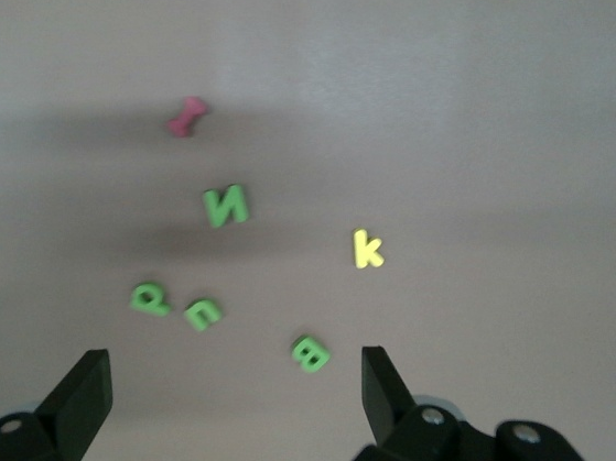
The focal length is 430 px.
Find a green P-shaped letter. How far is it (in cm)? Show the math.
Position in the image: (149, 295)
Endpoints: (132, 293), (164, 301)
Size in pixels = √((164 − 132)² + (301 − 293)²) = 33 px
Actual size ≈ 2.8 cm
Depth = focal length × actual size / size in pixels = 430 × 2.8 / 33 = 36.5 cm
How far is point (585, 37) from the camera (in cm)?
33.4
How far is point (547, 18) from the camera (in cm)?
33.1
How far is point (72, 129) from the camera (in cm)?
34.1
